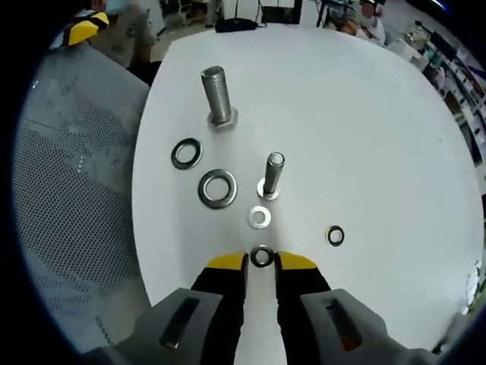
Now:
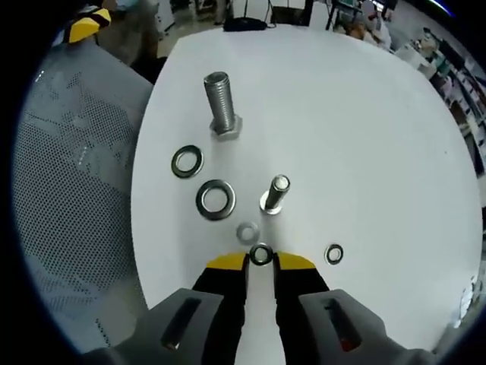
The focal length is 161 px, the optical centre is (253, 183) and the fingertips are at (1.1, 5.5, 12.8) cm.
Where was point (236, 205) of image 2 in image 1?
[237, 193]
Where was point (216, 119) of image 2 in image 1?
[213, 111]
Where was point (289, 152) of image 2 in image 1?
[285, 140]
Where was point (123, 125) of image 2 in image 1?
[120, 131]
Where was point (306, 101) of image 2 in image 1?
[299, 93]
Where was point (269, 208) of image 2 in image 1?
[267, 193]
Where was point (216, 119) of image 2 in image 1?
[213, 112]
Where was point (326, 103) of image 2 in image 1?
[319, 94]
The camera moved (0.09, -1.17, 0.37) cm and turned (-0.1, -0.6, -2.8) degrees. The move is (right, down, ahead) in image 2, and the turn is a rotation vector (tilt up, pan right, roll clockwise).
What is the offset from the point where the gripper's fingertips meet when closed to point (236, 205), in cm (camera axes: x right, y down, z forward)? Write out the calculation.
In image 1: (237, 193)
Lens distortion: small
Without the rotation = (237, 193) rotated by (0.1, 0.6, 2.8) degrees = (238, 192)
Parallax in y = 192 - 205 = -13 px
Pixels from centre = 192 - 183 = 9 px
Depth = (focal length * move down - pixels from centre * move ahead) / parallax = (161 * (-1.17) - 9 * 0.37) / (-13) = (-188.37 - 3.33) / (-13) = -191.7 / (-13) = 14.7 cm
Right of the camera = (x - centre x) * depth / focal length = (236 - 253) * 14.7 / 161 = -1.6 cm
Down from the camera = (y - centre y) * depth / focal length = (205 - 183) * 14.7 / 161 = 2.0 cm
From the fingertips = (right, down, depth) - fingertips = (-1.6, 2.0, 14.7) - (1.1, 5.5, 12.8) = (-2.7, -3.5, 1.9) cm
Between the fingers? no
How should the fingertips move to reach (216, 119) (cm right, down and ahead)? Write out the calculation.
In image 1: (213, 111)
Lens distortion: too large to triangulate
Depth by eye: about 13.7 cm
Right of the camera: about -3.4 cm
Down from the camera: about -5.9 cm
From the fingertips = (right, down, depth) - fingertips = (-3.4, -5.9, 13.7) - (1.1, 5.5, 12.8) = (-4.5, -11.4, 0.9) cm
Between the fingers? no
